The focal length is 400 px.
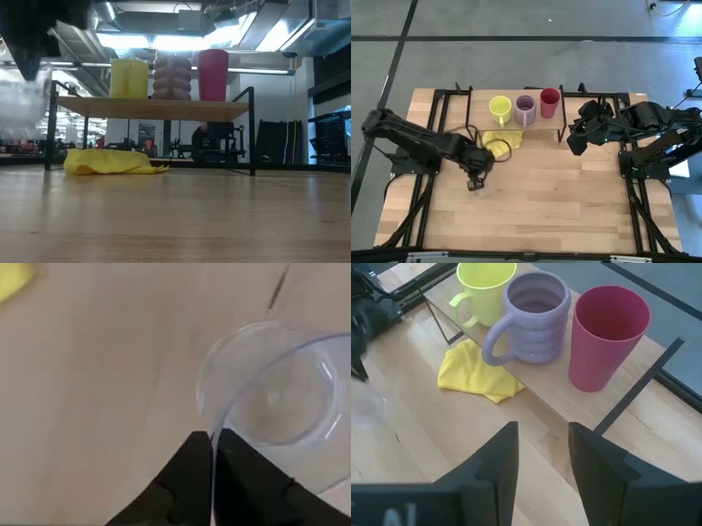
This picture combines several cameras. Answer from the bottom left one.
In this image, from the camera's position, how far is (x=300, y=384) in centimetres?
22.5

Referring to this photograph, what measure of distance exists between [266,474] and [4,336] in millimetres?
176

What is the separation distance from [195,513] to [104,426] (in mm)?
168

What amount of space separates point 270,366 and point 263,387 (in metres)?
0.012

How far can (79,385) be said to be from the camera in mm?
218

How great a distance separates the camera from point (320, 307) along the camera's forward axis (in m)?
0.219

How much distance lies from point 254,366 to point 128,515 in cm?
17.1

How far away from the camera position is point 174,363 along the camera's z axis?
220mm

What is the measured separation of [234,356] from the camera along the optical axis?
221mm

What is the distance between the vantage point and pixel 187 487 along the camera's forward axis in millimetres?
71

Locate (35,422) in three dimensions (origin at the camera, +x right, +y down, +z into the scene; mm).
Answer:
(-78, 16, 221)

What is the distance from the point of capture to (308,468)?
23.3 centimetres

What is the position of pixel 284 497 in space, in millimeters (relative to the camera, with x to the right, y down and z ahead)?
(18, 17, 68)

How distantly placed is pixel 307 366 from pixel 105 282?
0.119m

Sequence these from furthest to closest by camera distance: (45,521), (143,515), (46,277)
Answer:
(45,521), (46,277), (143,515)

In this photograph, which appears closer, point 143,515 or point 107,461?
point 143,515

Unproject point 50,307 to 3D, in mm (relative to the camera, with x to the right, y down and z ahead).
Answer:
(-66, -45, 207)

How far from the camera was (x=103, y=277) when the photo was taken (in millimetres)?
205

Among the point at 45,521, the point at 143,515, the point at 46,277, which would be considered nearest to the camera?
the point at 143,515

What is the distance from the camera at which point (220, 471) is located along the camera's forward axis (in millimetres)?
85

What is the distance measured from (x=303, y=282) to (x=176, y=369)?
8.4 centimetres

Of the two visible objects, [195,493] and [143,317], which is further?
[143,317]
